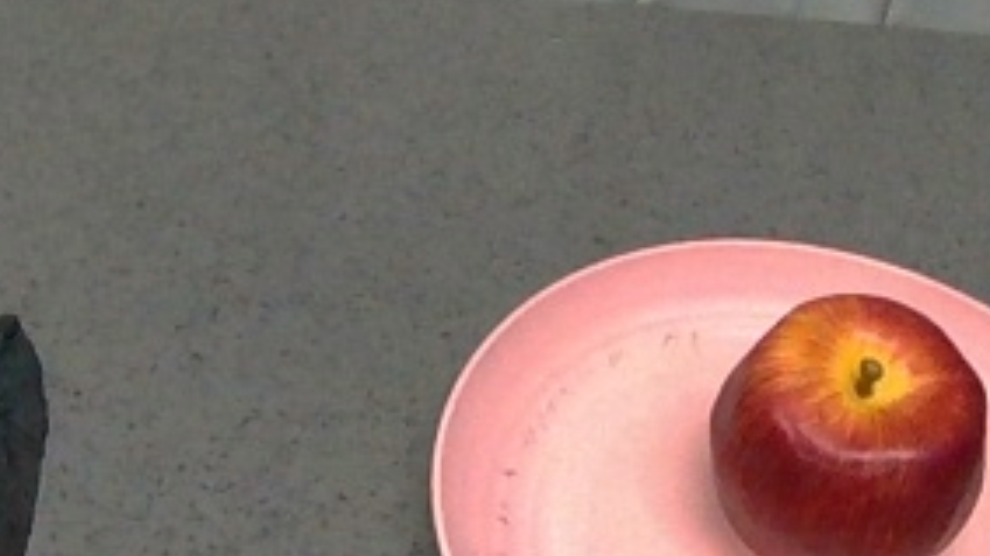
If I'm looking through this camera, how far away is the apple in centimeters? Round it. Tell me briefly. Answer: The apple appears at a camera distance of 38 cm.
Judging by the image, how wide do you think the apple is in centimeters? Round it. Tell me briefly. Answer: The width of the apple is 8 cm.
